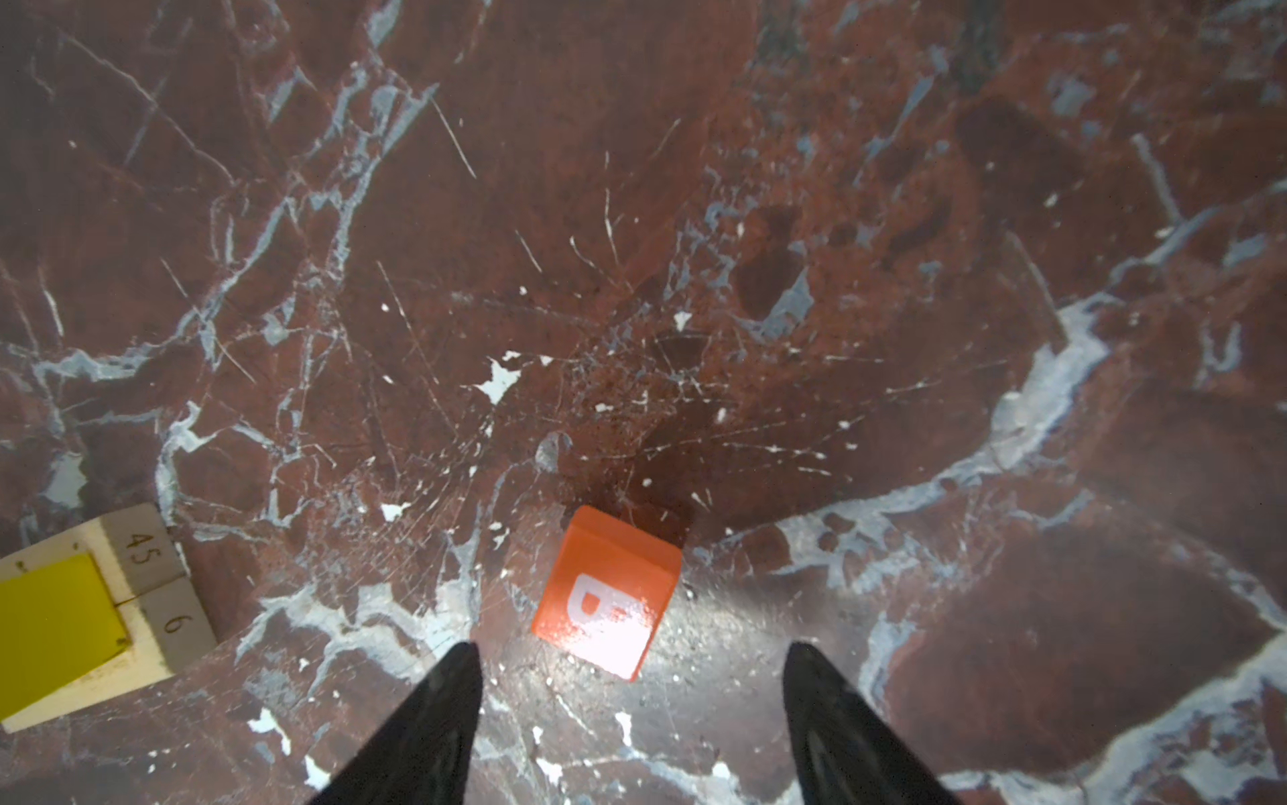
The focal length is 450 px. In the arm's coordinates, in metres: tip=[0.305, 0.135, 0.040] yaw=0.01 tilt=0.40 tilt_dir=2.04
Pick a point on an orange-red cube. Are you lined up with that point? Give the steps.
Orange-red cube: pixel (606, 592)
Going straight down, the gripper lands at: (635, 617)
Error right in the picture ≈ -0.007 m
Error up in the picture ≈ 0.005 m
Picture right, in the arm's axes = (cos(yaw), sin(yaw)) = (cos(0.01), sin(0.01)) = (1.000, 0.010)
Picture up, in the arm's axes = (-sin(yaw), cos(yaw)) = (-0.010, 1.000)
Move = error right × picture right + error up × picture up = -0.007 × (1.000, 0.010) + 0.005 × (-0.010, 1.000) = (-0.007, 0.005) m
New position = tip + move = (0.305, 0.135) + (-0.007, 0.005) = (0.298, 0.140) m
Length of the move = √((-0.007)² + 0.005²) = 0.009 m
Lined up (within 0.02 m)? 0.009 < 0.02, so yes
